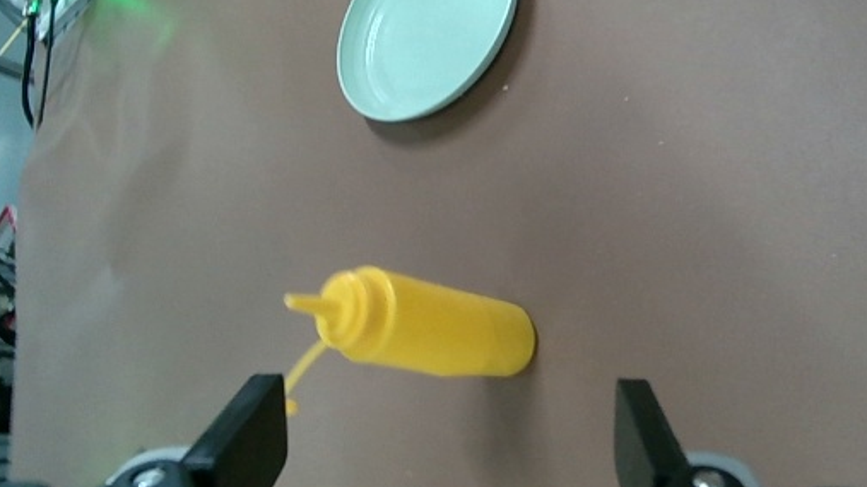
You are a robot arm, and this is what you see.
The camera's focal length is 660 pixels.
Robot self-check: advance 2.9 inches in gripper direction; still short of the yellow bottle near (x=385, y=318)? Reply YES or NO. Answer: YES
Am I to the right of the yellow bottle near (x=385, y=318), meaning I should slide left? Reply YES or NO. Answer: YES
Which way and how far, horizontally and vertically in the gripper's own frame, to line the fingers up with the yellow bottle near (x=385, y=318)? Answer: 1.7 inches left and 1.4 inches down
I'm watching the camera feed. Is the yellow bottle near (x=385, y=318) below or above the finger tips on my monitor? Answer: above
